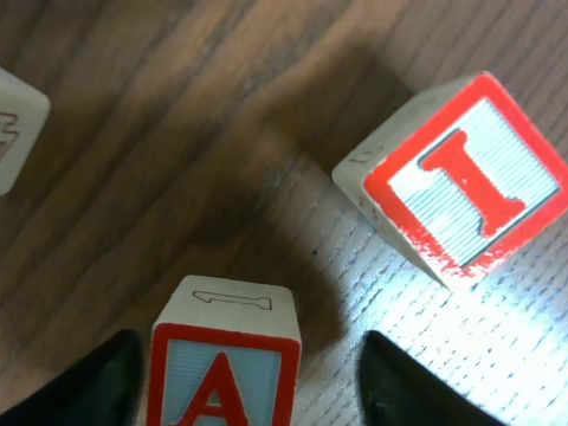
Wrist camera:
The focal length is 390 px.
- Lateral shift needed to align the end effector with the block near (226, 341) in millimeters?
- left 3 millimeters
- Wrist camera view: which way, up or down, to aim the gripper at the block near (226, 341)?
- up
